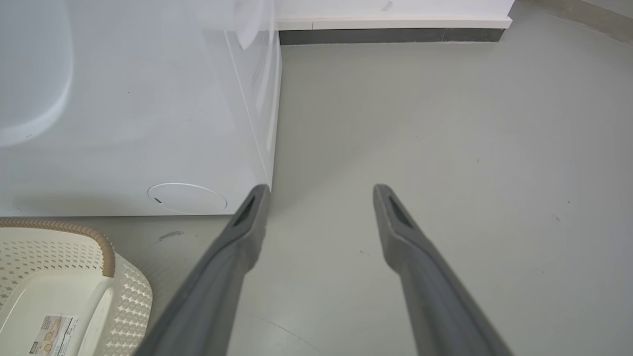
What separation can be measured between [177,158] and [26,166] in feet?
0.677

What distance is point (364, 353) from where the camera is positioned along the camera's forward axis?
1.204 feet

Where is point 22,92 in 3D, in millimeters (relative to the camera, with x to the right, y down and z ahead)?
(-300, -87, 251)

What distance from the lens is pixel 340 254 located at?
1.472 feet

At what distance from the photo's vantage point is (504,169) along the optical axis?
54.0 centimetres

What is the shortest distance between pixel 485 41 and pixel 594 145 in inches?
17.29

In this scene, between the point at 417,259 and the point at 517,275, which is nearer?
the point at 417,259

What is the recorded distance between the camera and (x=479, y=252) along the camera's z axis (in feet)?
1.457

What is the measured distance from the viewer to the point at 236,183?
14.64 inches

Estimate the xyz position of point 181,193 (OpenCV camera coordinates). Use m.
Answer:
(-0.202, 0.022, 0.390)

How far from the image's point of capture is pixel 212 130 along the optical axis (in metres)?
0.281

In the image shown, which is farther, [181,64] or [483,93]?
[483,93]

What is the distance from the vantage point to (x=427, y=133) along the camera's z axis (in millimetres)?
601

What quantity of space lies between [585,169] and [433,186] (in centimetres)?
34.4

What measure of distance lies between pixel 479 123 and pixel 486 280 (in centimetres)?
37.4

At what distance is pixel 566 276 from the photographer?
41.7 centimetres

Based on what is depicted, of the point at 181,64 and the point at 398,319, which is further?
the point at 398,319
